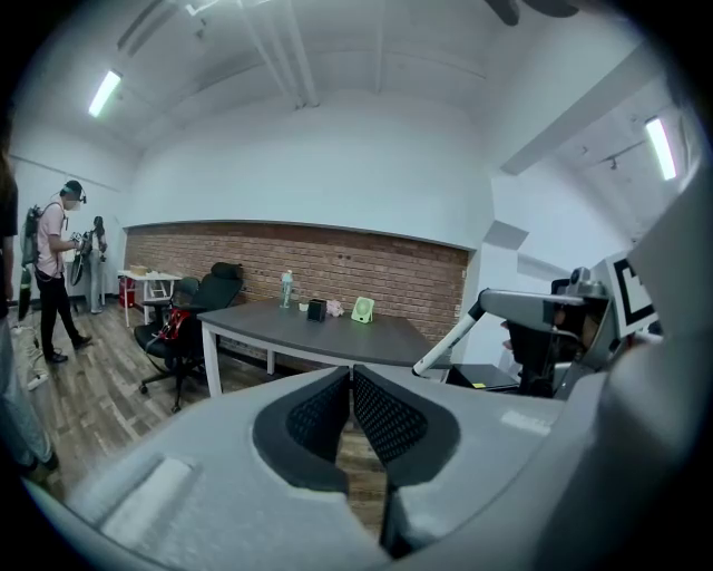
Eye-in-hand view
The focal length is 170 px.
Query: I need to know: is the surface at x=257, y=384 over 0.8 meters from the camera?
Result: Yes.
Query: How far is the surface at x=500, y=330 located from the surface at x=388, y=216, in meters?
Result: Approximately 1.41 meters.
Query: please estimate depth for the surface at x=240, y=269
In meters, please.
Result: Approximately 1.52 meters.
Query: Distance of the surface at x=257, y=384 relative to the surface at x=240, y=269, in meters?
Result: Approximately 1.14 meters.
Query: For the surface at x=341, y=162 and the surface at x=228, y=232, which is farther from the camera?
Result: The surface at x=228, y=232.
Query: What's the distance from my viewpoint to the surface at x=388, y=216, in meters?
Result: Approximately 1.29 meters.
